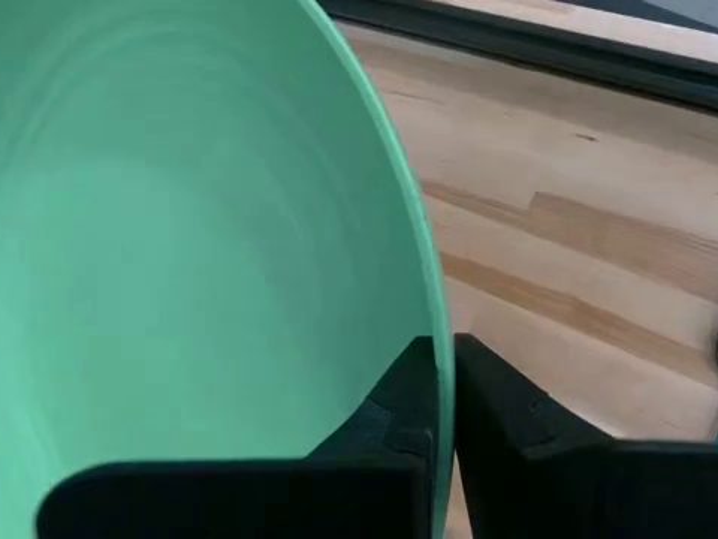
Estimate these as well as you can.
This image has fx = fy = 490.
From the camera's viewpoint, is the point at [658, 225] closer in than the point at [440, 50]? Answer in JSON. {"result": true}
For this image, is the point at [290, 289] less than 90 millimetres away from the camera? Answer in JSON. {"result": false}
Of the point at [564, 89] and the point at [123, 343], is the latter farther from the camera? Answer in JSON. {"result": false}
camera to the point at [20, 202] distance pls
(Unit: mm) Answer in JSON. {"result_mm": 188}
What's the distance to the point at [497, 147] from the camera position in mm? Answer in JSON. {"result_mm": 307}
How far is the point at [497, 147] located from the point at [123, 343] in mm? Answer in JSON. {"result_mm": 240}
